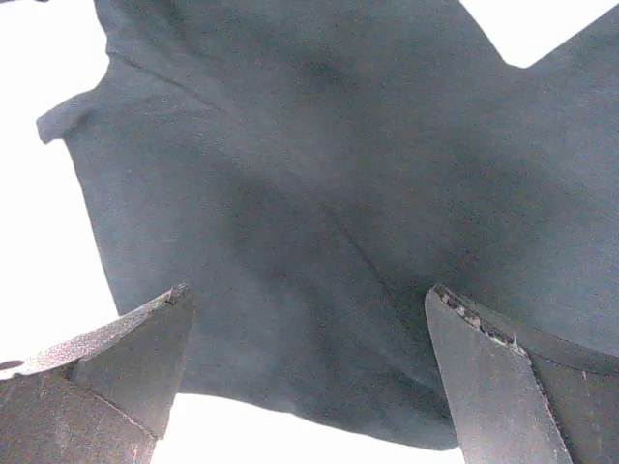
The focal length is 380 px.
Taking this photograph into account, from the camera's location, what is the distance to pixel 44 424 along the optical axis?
65 millimetres

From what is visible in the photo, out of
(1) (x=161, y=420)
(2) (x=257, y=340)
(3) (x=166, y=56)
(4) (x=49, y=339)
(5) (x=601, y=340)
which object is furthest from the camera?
(4) (x=49, y=339)

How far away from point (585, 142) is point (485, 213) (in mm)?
38

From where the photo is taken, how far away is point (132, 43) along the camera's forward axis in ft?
0.554

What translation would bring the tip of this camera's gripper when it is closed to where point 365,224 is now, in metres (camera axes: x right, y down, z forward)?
(0.023, -0.027, 0.009)

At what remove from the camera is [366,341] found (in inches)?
6.78

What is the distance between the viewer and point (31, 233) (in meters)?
0.229

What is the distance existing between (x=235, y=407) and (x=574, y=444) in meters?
0.183

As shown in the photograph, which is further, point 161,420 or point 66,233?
point 66,233

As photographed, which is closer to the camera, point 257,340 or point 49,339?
point 257,340

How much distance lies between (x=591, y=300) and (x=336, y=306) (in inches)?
3.86

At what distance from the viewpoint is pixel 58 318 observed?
0.244 metres

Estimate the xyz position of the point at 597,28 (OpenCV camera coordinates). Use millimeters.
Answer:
(86, -63, 115)

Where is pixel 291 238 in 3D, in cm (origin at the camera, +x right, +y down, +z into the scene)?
(-1.0, 0.2, 17.0)

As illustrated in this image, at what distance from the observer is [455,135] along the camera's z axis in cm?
13.6

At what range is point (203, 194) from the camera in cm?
17.9

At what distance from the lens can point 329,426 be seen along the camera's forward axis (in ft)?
0.635

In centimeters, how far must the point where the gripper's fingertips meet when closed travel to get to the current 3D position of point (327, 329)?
3.7

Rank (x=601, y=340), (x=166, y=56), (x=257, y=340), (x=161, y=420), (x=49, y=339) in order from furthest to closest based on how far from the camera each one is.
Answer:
(x=49, y=339)
(x=257, y=340)
(x=166, y=56)
(x=601, y=340)
(x=161, y=420)

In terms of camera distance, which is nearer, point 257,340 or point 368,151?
point 368,151

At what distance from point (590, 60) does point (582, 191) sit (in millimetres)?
42

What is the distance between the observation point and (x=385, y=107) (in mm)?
141

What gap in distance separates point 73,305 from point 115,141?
11.5 cm

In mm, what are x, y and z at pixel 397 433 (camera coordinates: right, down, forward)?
(40, 95, 181)

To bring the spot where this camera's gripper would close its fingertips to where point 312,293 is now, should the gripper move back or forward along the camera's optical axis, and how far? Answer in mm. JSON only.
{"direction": "forward", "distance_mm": 26}

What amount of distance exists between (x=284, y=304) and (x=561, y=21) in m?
0.150

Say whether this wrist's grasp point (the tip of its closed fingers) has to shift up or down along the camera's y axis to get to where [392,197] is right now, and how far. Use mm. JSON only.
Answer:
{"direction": "up", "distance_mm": 38}
